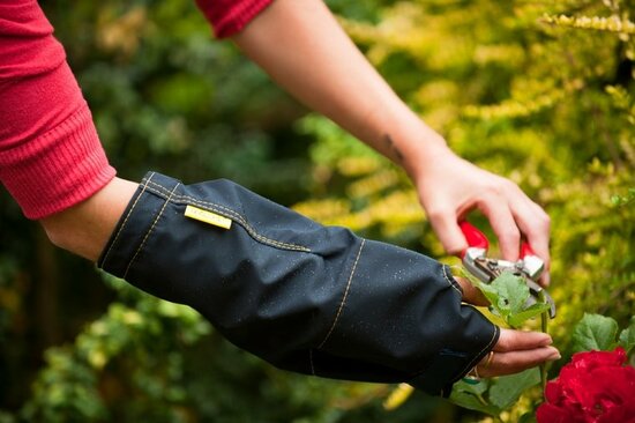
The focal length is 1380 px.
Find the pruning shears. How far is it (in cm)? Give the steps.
Location: (499, 266)
Opposite edges: (460, 225), (554, 303)
Apparent span = √((554 − 460)² + (303 − 225)²) = 122 px
Actual span ≈ 10.7 cm
Distance = focal length × actual span ÷ apparent span = 1380 × 10.7 ÷ 122 = 121.0 cm
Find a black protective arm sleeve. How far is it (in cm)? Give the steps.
Location: (299, 284)
Opposite edges: (119, 222), (483, 354)
Apparent span = √((483 − 119)² + (354 − 222)²) = 387 px
Actual span ≈ 30.5 cm
Distance = focal length × actual span ÷ apparent span = 1380 × 30.5 ÷ 387 = 108.8 cm
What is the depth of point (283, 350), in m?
1.104
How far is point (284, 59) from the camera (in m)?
1.380
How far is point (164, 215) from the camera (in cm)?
108.6
